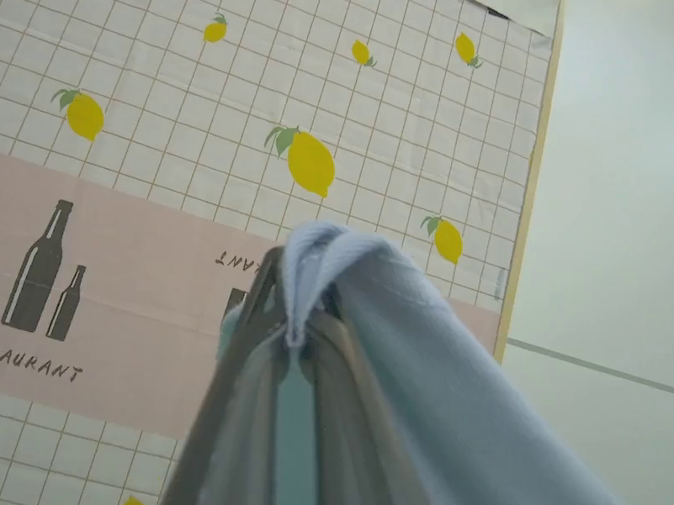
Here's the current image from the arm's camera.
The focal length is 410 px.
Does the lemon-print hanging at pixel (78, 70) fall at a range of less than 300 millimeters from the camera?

no

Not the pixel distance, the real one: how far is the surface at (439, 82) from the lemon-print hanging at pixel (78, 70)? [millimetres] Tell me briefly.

Approximately 603 millimeters.

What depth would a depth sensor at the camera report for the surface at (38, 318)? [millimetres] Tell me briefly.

521 millimeters, roughly.

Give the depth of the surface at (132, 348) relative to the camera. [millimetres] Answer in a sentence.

It's 556 millimeters away.

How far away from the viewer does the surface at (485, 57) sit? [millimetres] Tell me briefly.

782 millimeters, roughly.

